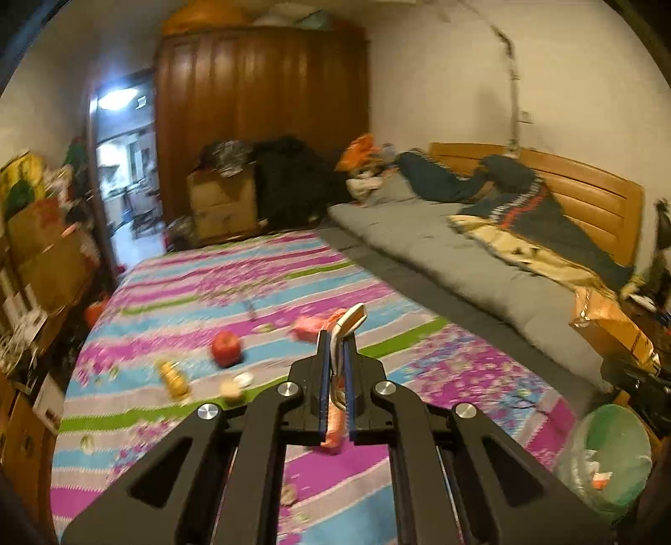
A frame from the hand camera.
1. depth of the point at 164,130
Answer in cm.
139.9 cm.
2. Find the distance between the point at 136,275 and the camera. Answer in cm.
87.3 cm.
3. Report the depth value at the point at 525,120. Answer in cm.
93.7 cm.
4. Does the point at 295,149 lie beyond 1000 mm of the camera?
Yes.
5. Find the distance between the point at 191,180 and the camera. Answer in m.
1.369 m.
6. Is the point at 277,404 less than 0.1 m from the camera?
Yes.
